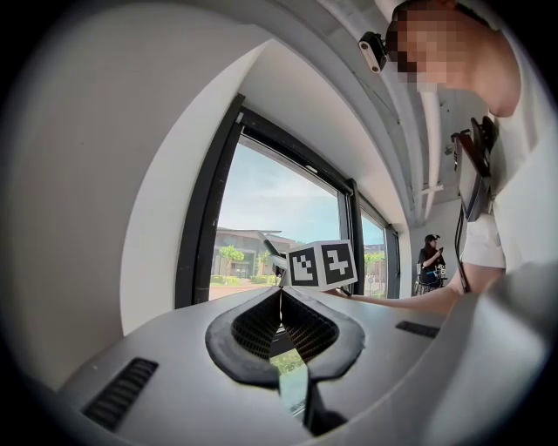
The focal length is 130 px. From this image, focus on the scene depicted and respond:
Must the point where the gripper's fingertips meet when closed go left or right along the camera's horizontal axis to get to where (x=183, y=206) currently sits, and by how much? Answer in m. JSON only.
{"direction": "left", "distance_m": 0.213}

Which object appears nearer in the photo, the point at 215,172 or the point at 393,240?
the point at 215,172

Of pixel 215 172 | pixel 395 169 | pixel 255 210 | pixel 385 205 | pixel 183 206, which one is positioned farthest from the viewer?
pixel 385 205

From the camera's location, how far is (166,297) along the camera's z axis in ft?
0.623

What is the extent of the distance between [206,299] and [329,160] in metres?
0.910

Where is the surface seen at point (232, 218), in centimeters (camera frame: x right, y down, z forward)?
(-16.7, -1.7, 45.0)

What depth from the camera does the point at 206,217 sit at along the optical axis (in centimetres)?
30.1

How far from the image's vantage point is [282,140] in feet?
1.641

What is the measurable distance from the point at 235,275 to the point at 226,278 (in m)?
0.035

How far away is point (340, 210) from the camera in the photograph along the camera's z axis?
2.919 feet

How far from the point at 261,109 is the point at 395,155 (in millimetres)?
1152

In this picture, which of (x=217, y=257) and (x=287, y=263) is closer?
(x=287, y=263)

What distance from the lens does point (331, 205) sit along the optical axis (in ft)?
2.835

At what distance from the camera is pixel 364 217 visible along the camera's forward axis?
1.242 meters

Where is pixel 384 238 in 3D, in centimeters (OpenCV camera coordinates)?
(176.3, 25.6, 185.5)

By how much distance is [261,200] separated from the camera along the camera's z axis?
1.774 ft

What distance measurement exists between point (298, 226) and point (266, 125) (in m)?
0.496

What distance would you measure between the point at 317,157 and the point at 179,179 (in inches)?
27.68

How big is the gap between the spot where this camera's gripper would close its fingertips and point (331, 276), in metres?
0.077

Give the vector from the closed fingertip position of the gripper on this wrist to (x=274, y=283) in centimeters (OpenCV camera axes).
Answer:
(-3.0, 19.6, 40.3)

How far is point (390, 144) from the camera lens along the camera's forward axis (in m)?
0.761

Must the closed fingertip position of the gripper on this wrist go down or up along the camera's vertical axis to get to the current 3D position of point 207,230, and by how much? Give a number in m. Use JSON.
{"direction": "up", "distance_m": 0.035}

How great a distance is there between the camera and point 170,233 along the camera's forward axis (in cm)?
21.5

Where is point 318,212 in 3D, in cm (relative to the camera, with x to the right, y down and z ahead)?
(23.1, -6.0, 75.8)

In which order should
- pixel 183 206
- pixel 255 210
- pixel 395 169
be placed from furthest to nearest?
pixel 395 169 > pixel 255 210 > pixel 183 206

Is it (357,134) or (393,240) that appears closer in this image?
(357,134)

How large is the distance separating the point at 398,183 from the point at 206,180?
187.5 cm
